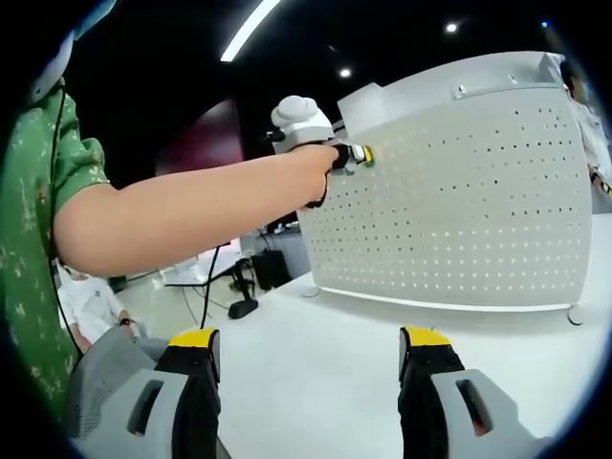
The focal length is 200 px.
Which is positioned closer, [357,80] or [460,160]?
[460,160]

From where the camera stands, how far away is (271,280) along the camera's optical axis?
8.890ft

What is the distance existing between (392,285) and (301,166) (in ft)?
1.085

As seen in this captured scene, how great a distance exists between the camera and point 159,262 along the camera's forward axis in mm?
137

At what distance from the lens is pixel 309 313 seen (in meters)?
0.475

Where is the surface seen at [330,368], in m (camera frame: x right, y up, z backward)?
(0.034, -0.208, -0.271)

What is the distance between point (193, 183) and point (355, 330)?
362 millimetres

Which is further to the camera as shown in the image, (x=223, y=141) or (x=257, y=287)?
(x=257, y=287)

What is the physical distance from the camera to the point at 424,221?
32.1 cm

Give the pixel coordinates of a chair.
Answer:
(100, 373)

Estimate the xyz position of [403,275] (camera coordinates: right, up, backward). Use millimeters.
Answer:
(194, -81, -382)

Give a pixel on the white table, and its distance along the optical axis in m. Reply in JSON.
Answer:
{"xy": [325, 373], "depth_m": 0.262}

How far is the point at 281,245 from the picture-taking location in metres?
2.673

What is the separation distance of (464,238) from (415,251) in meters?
0.102

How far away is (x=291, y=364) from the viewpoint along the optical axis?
298 millimetres

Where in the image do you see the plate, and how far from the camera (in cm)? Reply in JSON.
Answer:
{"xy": [478, 201], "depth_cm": 23.5}

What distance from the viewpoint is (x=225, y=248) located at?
844 mm

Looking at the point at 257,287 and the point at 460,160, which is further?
the point at 257,287

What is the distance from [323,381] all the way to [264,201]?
0.863 feet

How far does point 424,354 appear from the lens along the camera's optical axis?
0.226ft
